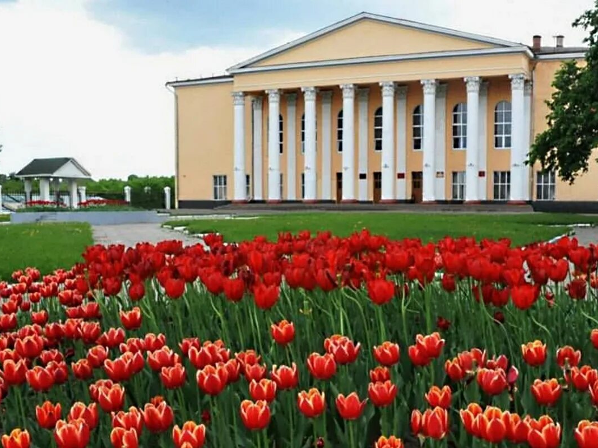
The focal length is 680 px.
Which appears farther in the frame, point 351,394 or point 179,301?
point 179,301

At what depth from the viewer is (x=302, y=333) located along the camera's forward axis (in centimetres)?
362

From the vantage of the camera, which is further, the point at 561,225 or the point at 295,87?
the point at 295,87

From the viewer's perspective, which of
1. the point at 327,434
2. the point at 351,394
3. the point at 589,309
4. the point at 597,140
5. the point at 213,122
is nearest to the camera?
the point at 351,394

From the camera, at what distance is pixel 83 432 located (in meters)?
1.84

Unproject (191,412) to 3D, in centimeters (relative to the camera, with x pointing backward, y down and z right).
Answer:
(-284, 79, -45)

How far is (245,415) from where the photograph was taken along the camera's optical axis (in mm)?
1931

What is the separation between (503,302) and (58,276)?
10.6 ft

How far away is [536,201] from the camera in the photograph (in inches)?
1720

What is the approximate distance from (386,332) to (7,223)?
3093 centimetres

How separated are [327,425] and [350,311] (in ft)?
4.57

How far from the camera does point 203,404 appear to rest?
2.93m

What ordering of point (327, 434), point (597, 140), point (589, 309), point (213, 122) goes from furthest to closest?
point (213, 122) → point (597, 140) → point (589, 309) → point (327, 434)

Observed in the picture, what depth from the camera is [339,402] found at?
6.63 ft

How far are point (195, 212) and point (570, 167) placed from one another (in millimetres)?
27902

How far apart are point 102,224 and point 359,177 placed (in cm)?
2227

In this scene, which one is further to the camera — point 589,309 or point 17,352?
point 589,309

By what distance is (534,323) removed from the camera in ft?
12.4

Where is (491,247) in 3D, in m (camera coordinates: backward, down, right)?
(-4.16, 0.15, 1.18)

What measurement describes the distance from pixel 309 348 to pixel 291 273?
0.39 metres

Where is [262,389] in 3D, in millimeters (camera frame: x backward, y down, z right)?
(-2101, 511, -114)

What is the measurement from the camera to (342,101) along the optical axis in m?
48.9

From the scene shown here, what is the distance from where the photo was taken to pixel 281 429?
8.51 ft
